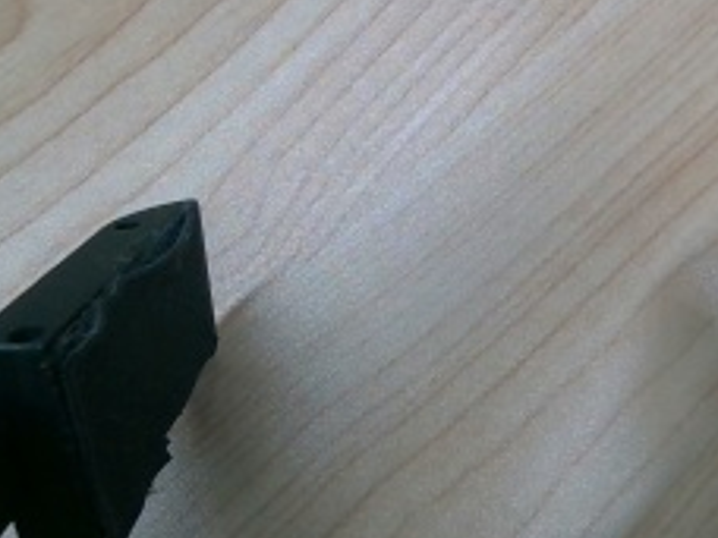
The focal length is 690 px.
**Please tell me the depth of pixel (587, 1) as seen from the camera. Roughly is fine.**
roughly 12 cm

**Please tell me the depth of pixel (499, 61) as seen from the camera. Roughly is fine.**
roughly 12 cm

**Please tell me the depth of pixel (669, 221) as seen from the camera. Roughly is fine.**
roughly 11 cm

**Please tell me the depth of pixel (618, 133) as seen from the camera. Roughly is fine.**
roughly 11 cm

